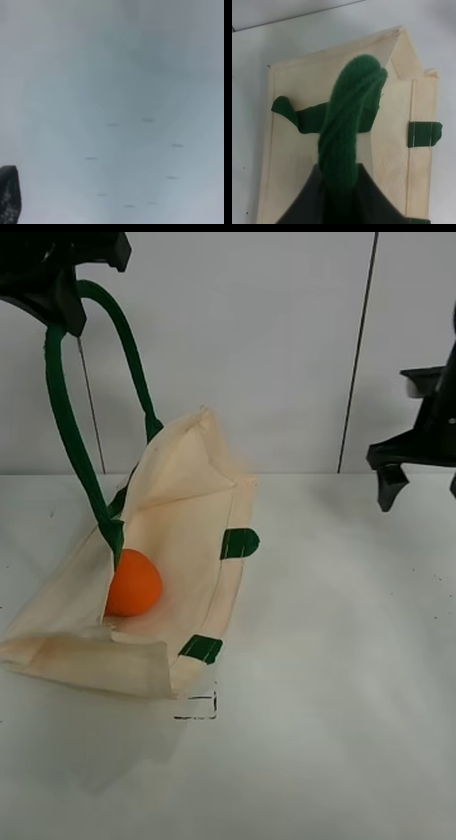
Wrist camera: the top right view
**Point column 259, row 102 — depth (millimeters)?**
about 471 mm

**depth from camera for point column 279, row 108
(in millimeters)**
about 445 mm

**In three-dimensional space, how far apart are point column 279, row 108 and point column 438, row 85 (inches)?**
about 10.2 in

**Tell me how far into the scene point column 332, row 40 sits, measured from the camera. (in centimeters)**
about 49.5 cm

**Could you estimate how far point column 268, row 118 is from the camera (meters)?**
about 0.461 m

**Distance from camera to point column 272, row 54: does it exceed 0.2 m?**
yes

